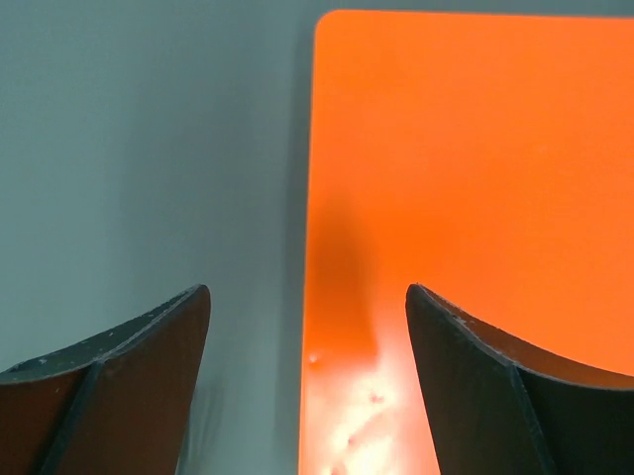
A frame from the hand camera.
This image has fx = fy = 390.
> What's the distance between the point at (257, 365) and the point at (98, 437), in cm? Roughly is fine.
21
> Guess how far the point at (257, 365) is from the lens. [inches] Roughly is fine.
11
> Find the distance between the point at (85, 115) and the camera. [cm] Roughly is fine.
27
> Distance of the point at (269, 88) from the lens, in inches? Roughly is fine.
11
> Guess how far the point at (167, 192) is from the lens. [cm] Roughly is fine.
27
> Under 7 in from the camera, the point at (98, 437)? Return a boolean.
True
